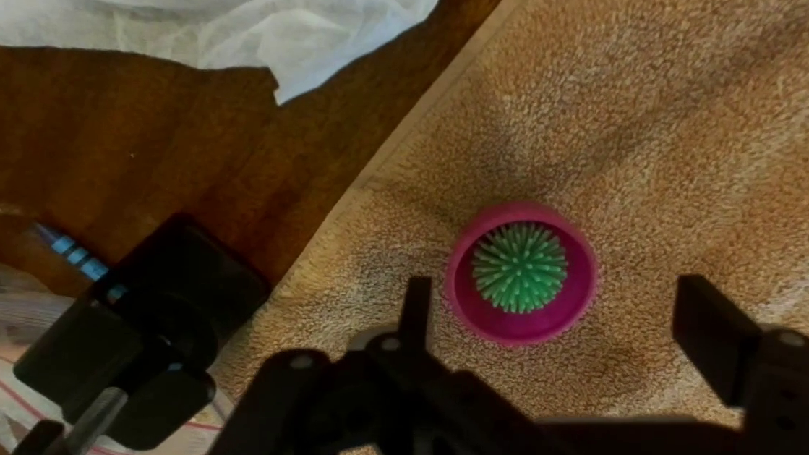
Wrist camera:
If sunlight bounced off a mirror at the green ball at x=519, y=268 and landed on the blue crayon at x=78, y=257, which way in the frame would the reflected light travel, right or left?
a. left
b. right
a

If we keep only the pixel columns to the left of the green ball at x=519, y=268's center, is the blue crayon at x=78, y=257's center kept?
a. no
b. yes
b

